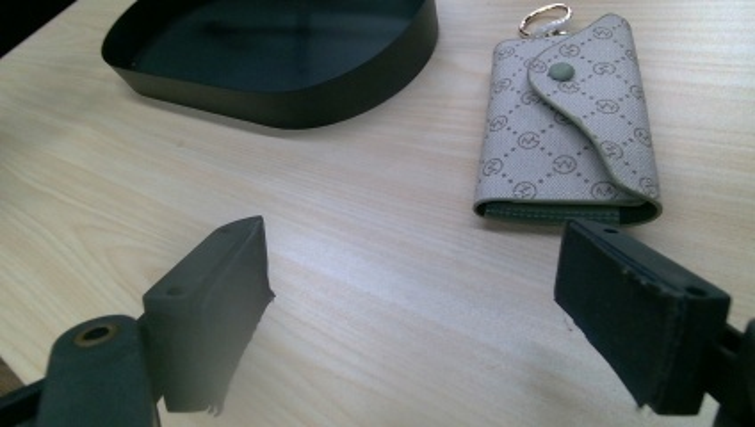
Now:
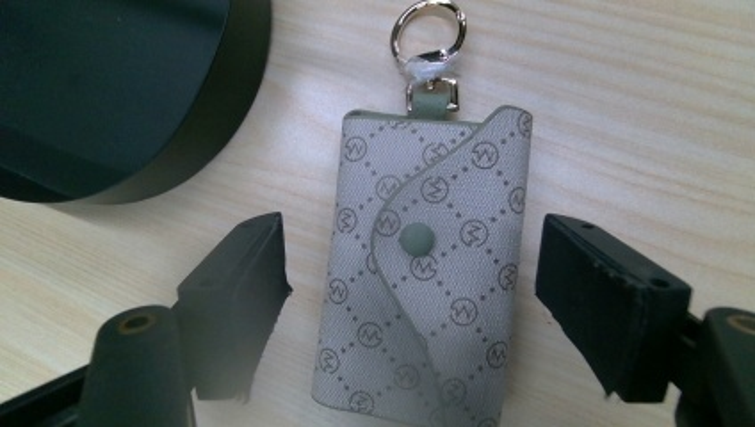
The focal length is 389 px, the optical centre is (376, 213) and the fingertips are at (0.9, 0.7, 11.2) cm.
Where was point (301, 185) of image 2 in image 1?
[458, 103]
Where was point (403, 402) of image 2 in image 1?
[563, 184]
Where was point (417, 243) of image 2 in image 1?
[562, 71]
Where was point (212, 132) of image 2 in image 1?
[403, 68]
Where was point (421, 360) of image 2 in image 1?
[576, 150]
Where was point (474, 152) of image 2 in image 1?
[594, 31]
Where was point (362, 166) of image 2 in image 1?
[512, 57]
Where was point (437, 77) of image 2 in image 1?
[556, 30]
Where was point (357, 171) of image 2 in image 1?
[509, 61]
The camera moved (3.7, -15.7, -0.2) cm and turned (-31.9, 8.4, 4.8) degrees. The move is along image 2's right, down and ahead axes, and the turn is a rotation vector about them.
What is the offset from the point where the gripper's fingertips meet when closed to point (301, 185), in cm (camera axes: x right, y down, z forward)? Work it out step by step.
Match in image 1: (458, 103)
Lens distortion: small
Corrected for the turn = (458, 103) rotated by (31.9, -8.4, -4.8) degrees = (395, -215)
Shift in y = -215 - 185 = -400 px
Pixels from centre = -215 - 213 = -428 px
Depth = (focal length * move down - pixels from centre * move ahead) / shift = (389 * (-15.7) - (-428) * (-0.2)) / (-400) = (-6107.3 - 85.6) / (-400) = -6192.9 / (-400) = 15.5 cm
Right of the camera = (x - centre x) * depth / focal length = (301 - 376) * 15.5 / 389 = -3.0 cm
Down from the camera = (y - centre y) * depth / focal length = (185 - 213) * 15.5 / 389 = -1.1 cm
From the fingertips = (right, down, depth) - fingertips = (-3.0, -1.1, 15.5) - (0.9, 0.7, 11.2) = (-3.9, -1.8, 4.3) cm
Is that point where the fingertips would close? no
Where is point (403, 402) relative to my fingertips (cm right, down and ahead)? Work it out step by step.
Match in image 1: (563, 184)
Lens distortion: small
Corrected for the turn = (563, 184) rotated by (31.9, -8.4, -4.8) degrees = (517, -78)
Shift in y = -78 - 402 = -480 px
Pixels from centre = -78 - 213 = -291 px
Depth = (focal length * move down - pixels from centre * move ahead) / shift = (389 * (-15.7) - (-291) * (-0.2)) / (-480) = (-6107.3 - 58.2) / (-480) = -6165.5 / (-480) = 12.8 cm
Right of the camera = (x - centre x) * depth / focal length = (403 - 376) * 12.8 / 389 = 0.9 cm
Down from the camera = (y - centre y) * depth / focal length = (402 - 213) * 12.8 / 389 = 6.2 cm
From the fingertips = (right, down, depth) - fingertips = (0.9, 6.2, 12.8) - (0.9, 0.7, 11.2) = (0.0, 5.5, 1.6) cm
Is that point where the fingertips would close? no
